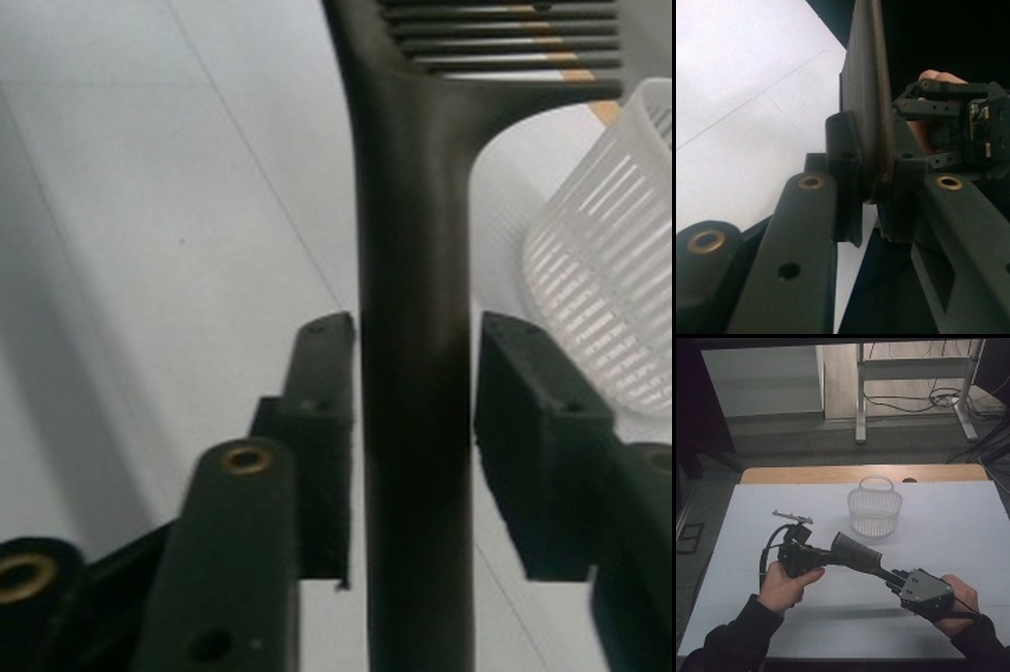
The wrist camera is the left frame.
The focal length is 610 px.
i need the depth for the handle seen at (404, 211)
8.5 cm.

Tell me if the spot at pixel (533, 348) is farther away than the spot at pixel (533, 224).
No.

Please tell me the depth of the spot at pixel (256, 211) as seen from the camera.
26.2 cm.

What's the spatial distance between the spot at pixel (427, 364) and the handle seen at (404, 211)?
2.2 cm.

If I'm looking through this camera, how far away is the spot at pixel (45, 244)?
21.3 cm.

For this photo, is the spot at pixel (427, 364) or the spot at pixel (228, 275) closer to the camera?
The spot at pixel (427, 364).

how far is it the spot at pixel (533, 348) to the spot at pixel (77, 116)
23.1 cm.

